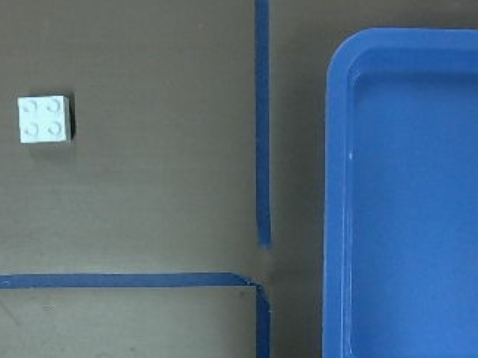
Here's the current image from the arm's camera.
The white block width? Round it.
Answer:
4 cm
